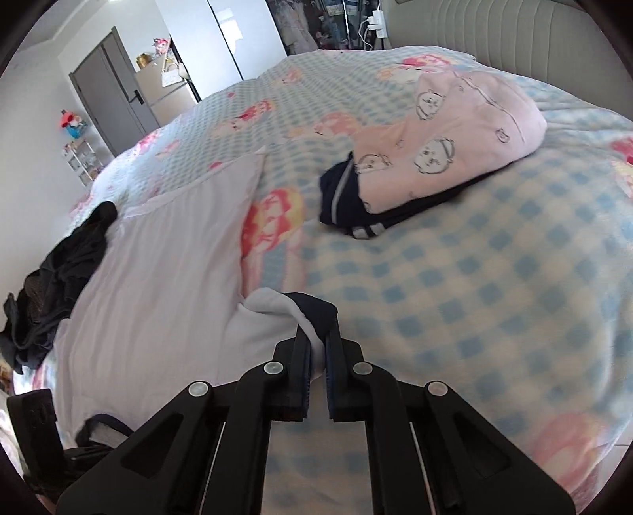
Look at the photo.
1. From the camera, how far is the white T-shirt at <166, 261> (millimetres)?
Roughly 292 millimeters
2. What's the depth to the checked blanket at <475, 297> (millimetres)?
Roughly 130 millimeters
3. Based on this photo, what's the distance between the spot at pixel <213, 231> and the spot at pixel <357, 334> (millimetres)?
Roughly 239 millimeters
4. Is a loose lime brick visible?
No
5. How far does the spot at pixel <385, 410> sit from the spot at pixel <137, 302> (millimetres)?
Roughly 320 millimeters
